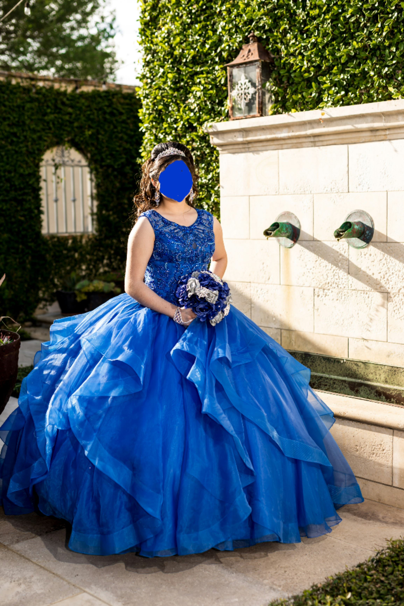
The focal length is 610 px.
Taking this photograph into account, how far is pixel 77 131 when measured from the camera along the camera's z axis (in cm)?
831

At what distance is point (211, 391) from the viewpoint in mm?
2564

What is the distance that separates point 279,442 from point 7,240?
5902 mm

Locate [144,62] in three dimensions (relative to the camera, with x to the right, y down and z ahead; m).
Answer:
(-0.51, -2.14, 5.47)

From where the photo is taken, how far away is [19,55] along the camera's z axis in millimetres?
14938

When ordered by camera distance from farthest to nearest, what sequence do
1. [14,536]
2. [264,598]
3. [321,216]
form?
[321,216] → [14,536] → [264,598]

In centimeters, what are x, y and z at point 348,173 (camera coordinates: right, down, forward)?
(96, -84, 400)

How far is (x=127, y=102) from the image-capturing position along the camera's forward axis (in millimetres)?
8844

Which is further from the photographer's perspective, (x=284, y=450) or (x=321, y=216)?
(x=321, y=216)

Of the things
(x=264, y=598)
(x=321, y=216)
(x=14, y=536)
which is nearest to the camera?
(x=264, y=598)

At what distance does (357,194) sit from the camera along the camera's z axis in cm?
398

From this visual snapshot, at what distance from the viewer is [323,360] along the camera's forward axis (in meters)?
4.26

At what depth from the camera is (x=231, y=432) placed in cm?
249

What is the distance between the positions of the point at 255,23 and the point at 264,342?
9.16 feet

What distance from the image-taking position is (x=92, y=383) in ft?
8.60

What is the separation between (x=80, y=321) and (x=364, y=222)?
190 cm

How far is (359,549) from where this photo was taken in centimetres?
265

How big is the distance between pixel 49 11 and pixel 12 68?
168 cm

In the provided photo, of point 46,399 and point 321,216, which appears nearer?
point 46,399

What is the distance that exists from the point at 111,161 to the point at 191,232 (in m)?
6.08

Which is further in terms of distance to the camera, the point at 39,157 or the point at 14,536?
the point at 39,157

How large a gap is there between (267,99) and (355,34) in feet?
2.64

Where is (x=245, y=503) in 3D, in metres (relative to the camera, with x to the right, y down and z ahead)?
(0.17, 0.80, 2.46)
